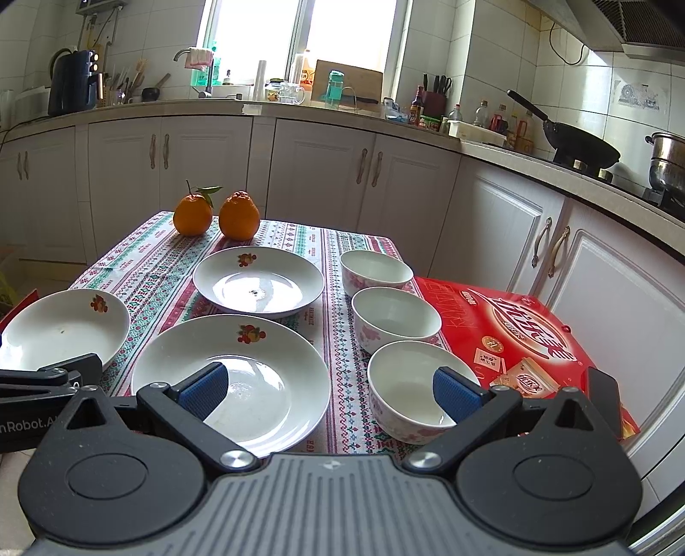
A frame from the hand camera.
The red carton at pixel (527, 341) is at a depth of 474 mm.
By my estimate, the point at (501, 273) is 915 mm from the camera.
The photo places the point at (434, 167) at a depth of 1192 mm.
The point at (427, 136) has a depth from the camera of 1093 mm.
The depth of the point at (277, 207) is 1235 mm.
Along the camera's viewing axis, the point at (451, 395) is 114 mm out.
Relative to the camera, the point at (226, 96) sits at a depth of 1343 mm.
